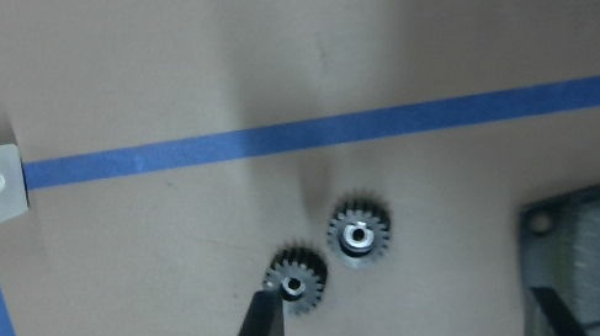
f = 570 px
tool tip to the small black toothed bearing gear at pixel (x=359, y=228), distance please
Roughly 42 mm.
